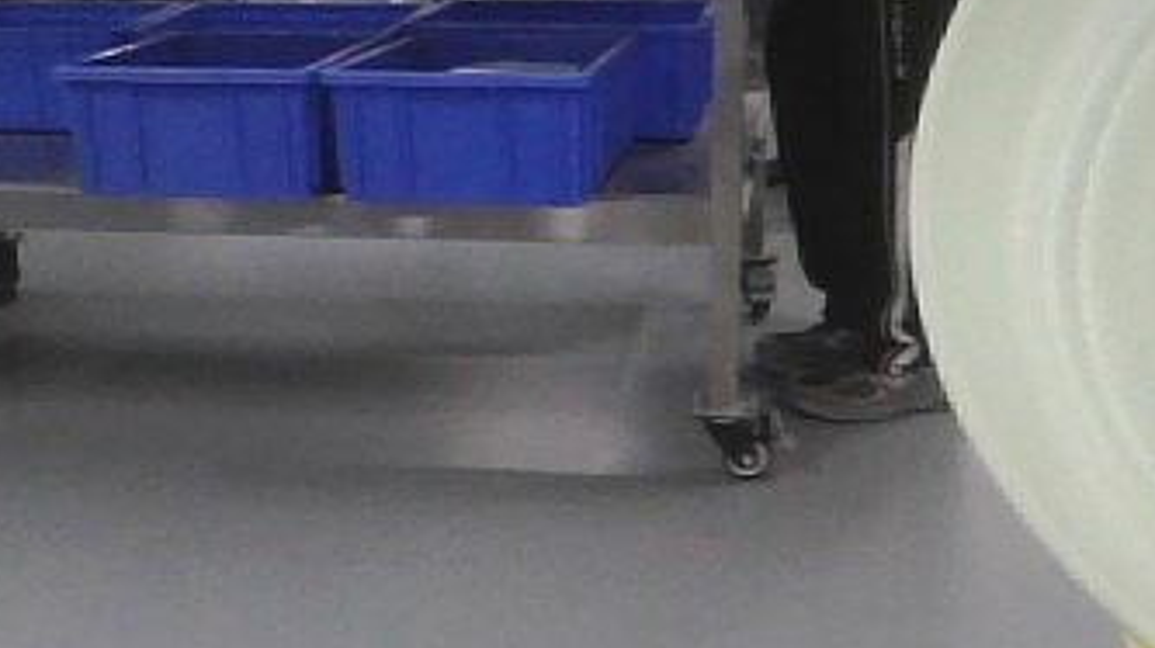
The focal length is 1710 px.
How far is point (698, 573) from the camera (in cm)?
215.1
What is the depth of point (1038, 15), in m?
0.287
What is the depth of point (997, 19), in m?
0.282
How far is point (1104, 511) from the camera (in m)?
0.243
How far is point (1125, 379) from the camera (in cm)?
26.0
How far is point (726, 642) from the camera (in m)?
1.955
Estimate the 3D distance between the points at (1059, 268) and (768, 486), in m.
2.117
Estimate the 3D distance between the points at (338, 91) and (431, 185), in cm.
16.8
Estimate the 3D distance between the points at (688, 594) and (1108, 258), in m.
1.838
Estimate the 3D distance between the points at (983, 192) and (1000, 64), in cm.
2.4
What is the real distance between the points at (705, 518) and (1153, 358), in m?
2.007
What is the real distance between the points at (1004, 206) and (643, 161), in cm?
228.0
